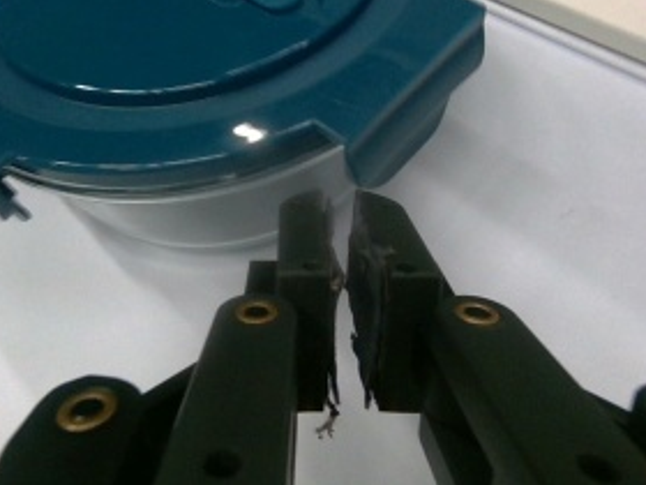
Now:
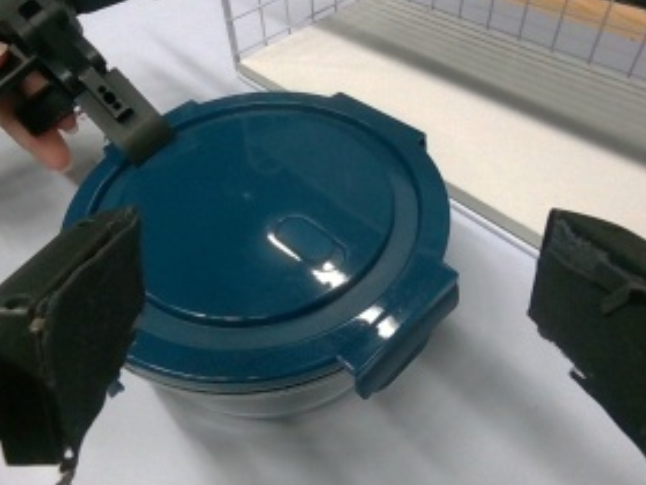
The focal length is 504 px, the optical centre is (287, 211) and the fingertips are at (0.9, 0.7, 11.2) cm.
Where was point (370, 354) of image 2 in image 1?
[365, 116]
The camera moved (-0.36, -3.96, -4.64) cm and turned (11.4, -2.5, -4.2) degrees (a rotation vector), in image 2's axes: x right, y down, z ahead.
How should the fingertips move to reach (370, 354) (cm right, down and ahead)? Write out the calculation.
Match in image 1: (365, 116)
Lens distortion: small
With the camera's turn undone = (365, 116) rotated by (-11.4, 2.5, 4.2) degrees = (389, 224)
Parallax in y = 224 - 354 = -130 px
Pixels from centre = 224 - 211 = 13 px
Depth = (focal length · move down - pixels from centre · move ahead) / parallax = (504 · (-3.96) - 13 · (-4.64)) / (-130) = (-1995.84 - (-60.32)) / (-130) = -1935.52 / (-130) = 14.9 cm
Right of the camera = (x - centre x) · depth / focal length = (370 - 287) · 14.9 / 504 = 2.5 cm
Down from the camera = (y - centre y) · depth / focal length = (354 - 211) · 14.9 / 504 = 4.2 cm
From the fingertips = (right, down, depth) - fingertips = (2.5, 4.2, 14.9) - (0.9, 0.7, 11.2) = (1.6, 3.5, 3.7) cm
If I closed now, would that point be between the fingertips? no
